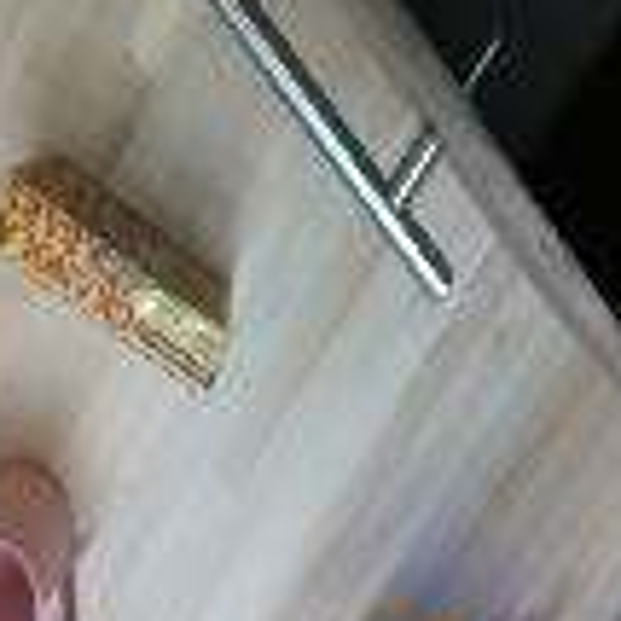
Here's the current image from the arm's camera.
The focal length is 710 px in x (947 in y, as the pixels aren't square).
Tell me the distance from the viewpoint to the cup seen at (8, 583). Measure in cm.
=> 57.6 cm.
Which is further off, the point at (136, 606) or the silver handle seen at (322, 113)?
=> The point at (136, 606).
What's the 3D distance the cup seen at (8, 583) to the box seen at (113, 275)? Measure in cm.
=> 23.6 cm.
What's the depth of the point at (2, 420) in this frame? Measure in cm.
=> 59.7 cm.
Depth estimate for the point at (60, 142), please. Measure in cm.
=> 55.5 cm.
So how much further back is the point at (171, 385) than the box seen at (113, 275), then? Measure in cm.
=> 12.7 cm.
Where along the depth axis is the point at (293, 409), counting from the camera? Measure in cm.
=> 60.6 cm.
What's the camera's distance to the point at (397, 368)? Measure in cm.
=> 60.0 cm.
